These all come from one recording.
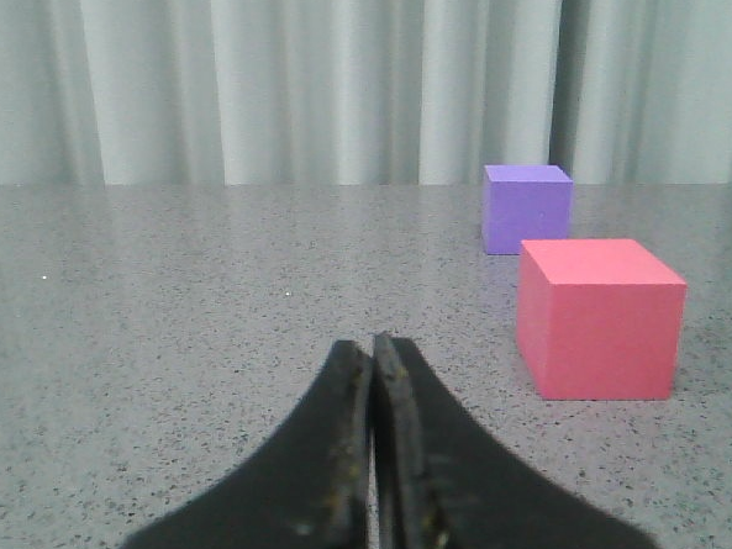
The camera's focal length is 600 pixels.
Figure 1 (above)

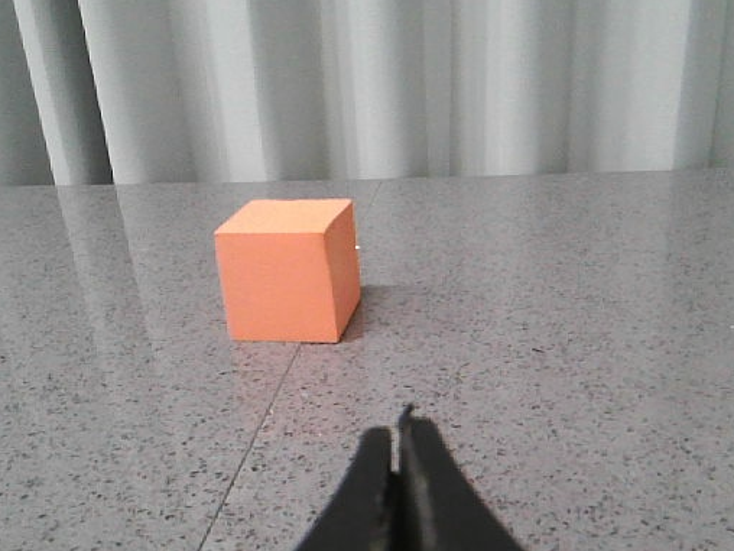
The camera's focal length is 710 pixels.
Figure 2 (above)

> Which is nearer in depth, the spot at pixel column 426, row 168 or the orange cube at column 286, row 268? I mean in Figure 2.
the orange cube at column 286, row 268
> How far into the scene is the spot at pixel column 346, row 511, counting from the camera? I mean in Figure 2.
about 86 millimeters
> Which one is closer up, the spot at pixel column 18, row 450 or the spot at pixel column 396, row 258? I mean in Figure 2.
the spot at pixel column 18, row 450
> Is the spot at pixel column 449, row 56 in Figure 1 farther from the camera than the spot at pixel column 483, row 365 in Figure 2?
yep
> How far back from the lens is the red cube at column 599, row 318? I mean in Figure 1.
about 279 millimeters
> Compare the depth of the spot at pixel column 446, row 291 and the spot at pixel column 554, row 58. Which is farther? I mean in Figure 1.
the spot at pixel column 554, row 58
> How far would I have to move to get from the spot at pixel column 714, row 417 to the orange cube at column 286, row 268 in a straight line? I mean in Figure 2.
about 209 millimeters
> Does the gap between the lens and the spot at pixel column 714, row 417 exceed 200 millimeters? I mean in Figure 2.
yep
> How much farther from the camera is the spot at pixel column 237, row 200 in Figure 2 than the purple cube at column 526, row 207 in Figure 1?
190 millimeters
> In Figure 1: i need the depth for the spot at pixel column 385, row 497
about 98 millimeters
